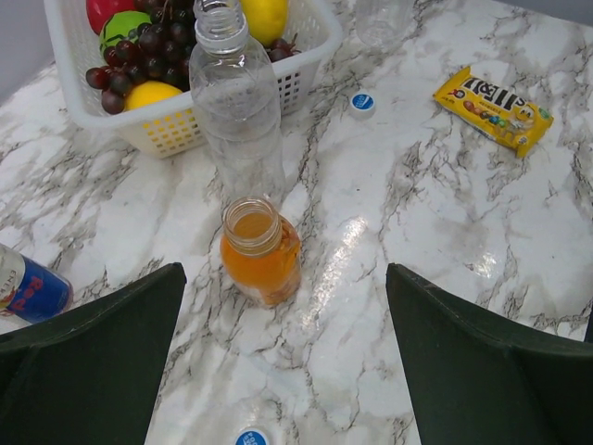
Of point 521,137 and point 336,322, is the latter farther from the camera? -> no
What is the depth separation between point 386,310 and point 50,88, the farther of the two? [m] Answer in a sentence. -> Along the optical axis, point 50,88 is offset behind point 386,310 by 0.145 metres.
Is point 342,47 nearer to the camera than point 485,270, or the other way round? Answer in a sentence. -> For point 485,270 versus point 342,47, closer to the camera is point 485,270.
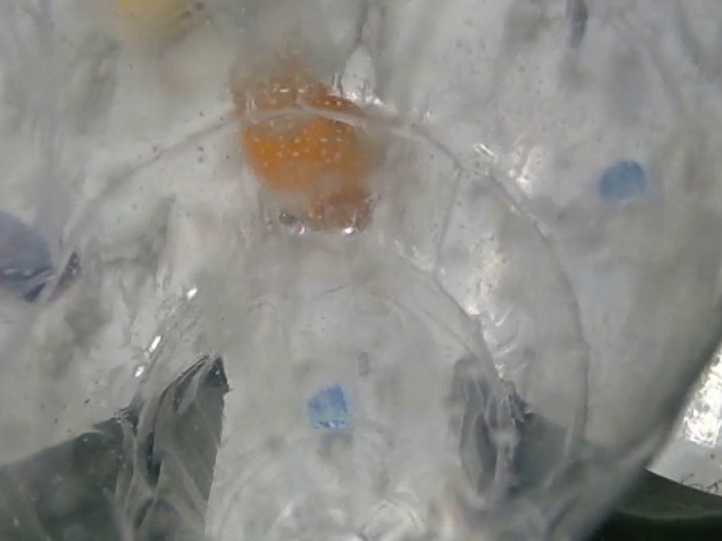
Of point 640,491 and point 705,403, is the latter farther from the camera? -> yes
Is point 695,413 nearer to the camera than point 560,524, or the other way round? Answer in a sentence. -> For point 560,524 versus point 695,413, closer to the camera is point 560,524.
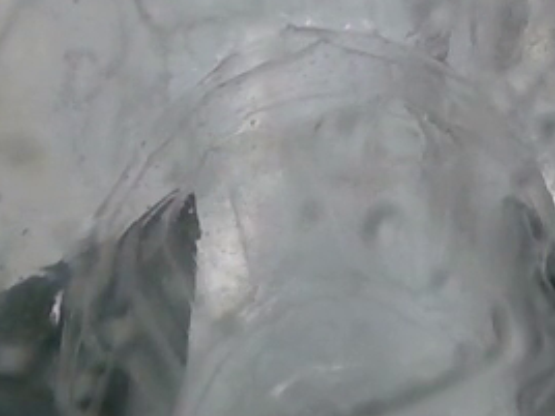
Is point 276,367 nearer to the camera than point 446,83, or the other way round? Answer in a sentence. -> For point 446,83 versus point 276,367, closer to the camera is point 276,367.
